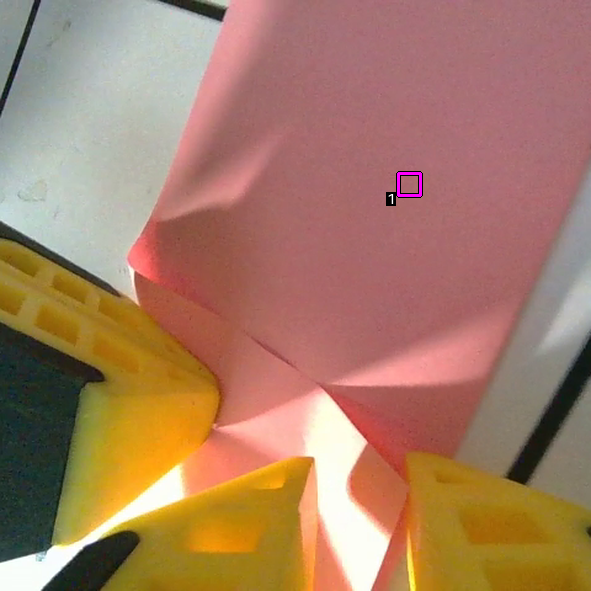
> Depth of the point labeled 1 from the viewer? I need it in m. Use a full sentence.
The point labeled 1 appears at a camera distance of 0.101 m.
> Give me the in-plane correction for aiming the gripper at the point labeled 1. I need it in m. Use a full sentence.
In its own frame, the gripper should go toward the point labeled 1 by 0.011 m to the right and 0.049 m up.
